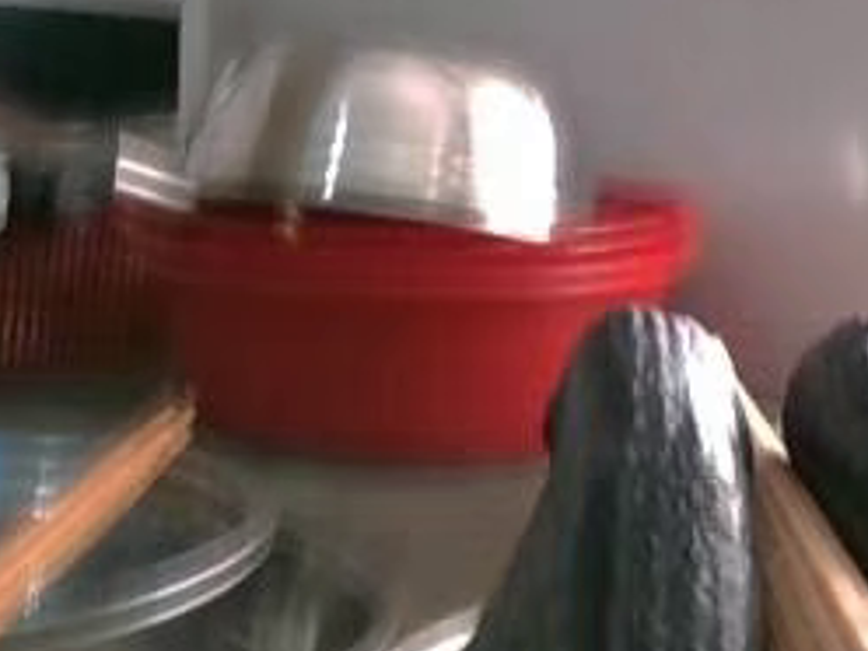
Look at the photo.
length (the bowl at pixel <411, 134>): 0.17 metres
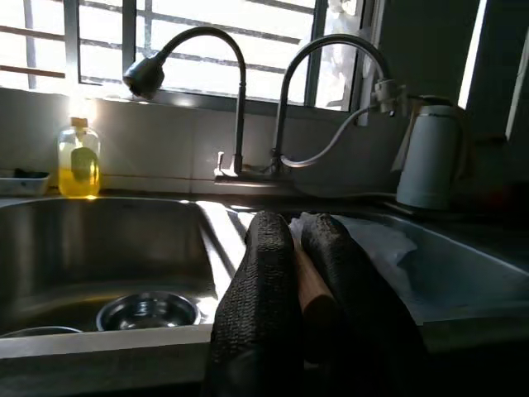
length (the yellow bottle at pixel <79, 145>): 0.15 metres
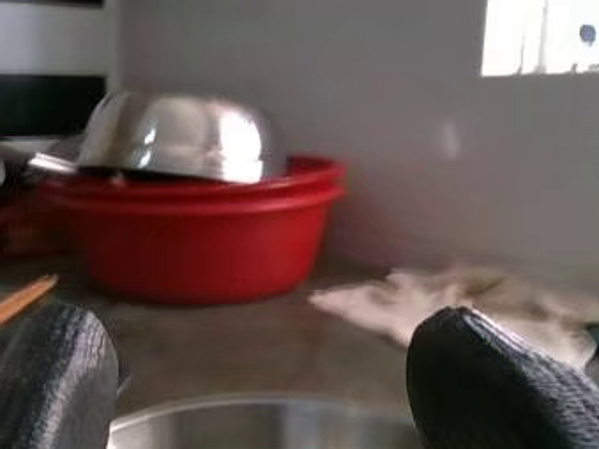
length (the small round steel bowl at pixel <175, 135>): 0.18 metres
